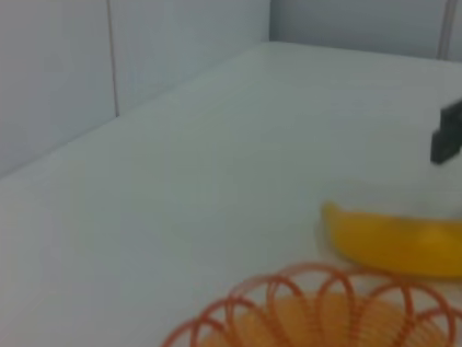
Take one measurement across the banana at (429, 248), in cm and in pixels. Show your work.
True size ≈ 3.8 cm
Endpoints: (428, 275), (432, 220)
Size in pixels = √((432 - 428)² + (275 - 220)²) = 55 px
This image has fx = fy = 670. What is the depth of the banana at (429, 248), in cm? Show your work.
Distance = focal length × true size / size in pixels = 670 × 3.8 / 55 = 46.3 cm
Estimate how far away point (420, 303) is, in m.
0.374
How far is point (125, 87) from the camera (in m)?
0.717
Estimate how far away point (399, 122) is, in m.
0.682
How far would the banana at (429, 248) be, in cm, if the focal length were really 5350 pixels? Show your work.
Distance = focal length × true size / size in pixels = 5350 × 3.8 / 55 = 369.6 cm
